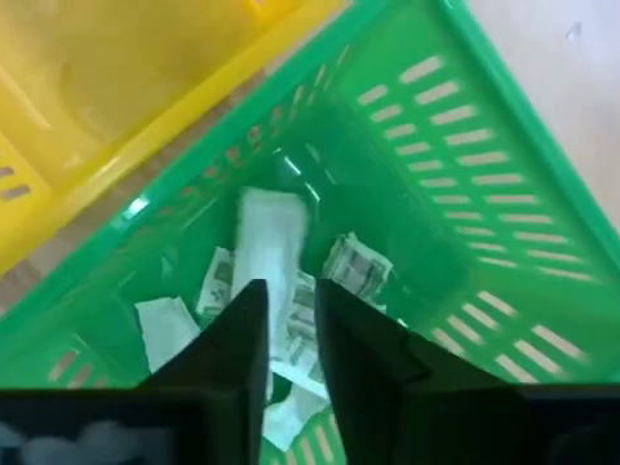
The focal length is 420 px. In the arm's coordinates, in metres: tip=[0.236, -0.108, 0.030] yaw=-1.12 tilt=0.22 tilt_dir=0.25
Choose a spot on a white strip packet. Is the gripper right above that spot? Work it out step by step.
White strip packet: pixel (273, 233)
Where the gripper would land: (288, 272)
Gap right in the image ≈ -0.005 m
Gap up in the image ≈ 0.013 m
Image right, in the arm's axes = (cos(yaw), sin(yaw)) = (cos(-1.12), sin(-1.12)) = (0.436, -0.900)
Image up, in the arm's axes = (-sin(yaw), cos(yaw)) = (0.900, 0.436)
Move = gap right * image right + gap up * image up = -0.005 * (0.436, -0.900) + 0.013 * (0.900, 0.436) = (0.010, 0.010) m
New position = tip + move = (0.236, -0.108) + (0.010, 0.010) = (0.246, -0.098) m
Length of the move = sqrt(0.010^2 + 0.010^2) = 0.014 m
Lined up (within 0.02 m)? 0.014 < 0.02, so yes
